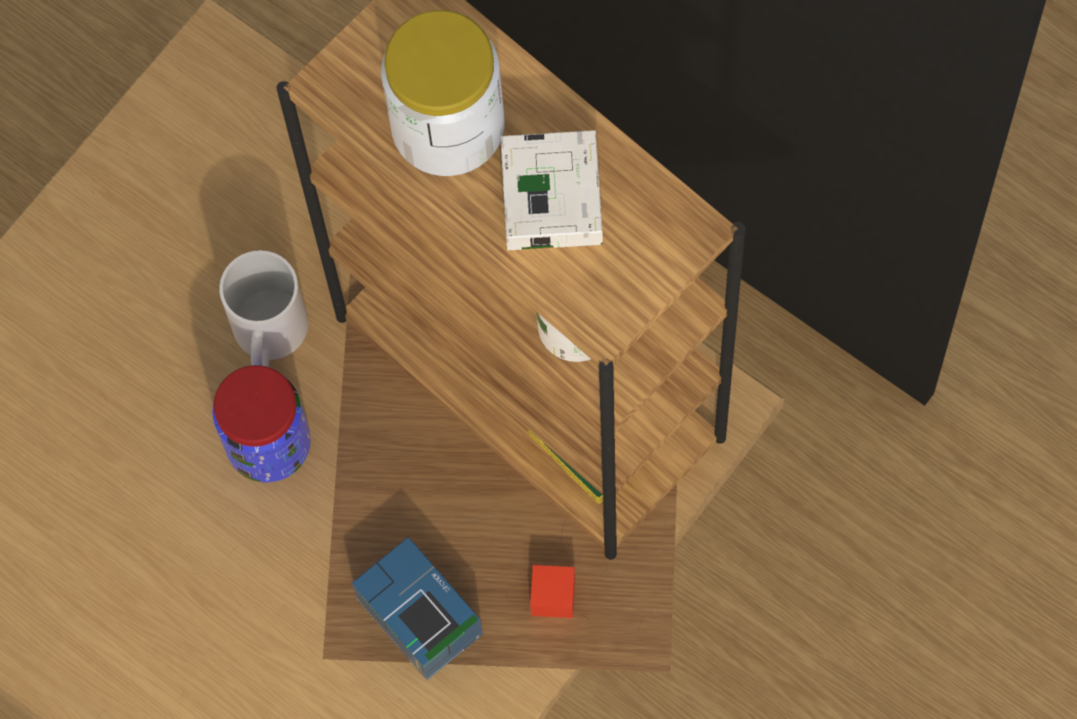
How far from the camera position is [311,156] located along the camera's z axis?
3.083 meters

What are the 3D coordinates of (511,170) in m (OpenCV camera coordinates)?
(-0.021, -0.146, 2.460)

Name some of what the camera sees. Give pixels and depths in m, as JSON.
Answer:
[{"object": "jar", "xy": [443, 93], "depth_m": 2.373}, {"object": "box", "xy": [551, 190], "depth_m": 2.454}]

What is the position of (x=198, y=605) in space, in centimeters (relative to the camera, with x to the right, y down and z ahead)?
(-31.5, 22.8, 294.0)

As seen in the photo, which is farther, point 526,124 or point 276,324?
point 276,324

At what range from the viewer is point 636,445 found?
2.779 m

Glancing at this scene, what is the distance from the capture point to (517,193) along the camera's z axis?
245.4 centimetres

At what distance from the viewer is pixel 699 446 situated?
2960mm

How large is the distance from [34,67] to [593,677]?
106.8 centimetres

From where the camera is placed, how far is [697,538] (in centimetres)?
382.8

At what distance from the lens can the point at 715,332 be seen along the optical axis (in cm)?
391.3

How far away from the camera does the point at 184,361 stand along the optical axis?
3018mm

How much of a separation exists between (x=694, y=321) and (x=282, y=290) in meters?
0.550

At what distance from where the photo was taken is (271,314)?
9.932 ft

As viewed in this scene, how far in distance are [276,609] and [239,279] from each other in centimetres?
31.1

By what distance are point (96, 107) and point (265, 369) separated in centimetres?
123.5

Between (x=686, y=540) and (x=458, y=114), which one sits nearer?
(x=458, y=114)

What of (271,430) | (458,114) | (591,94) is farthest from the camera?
(591,94)
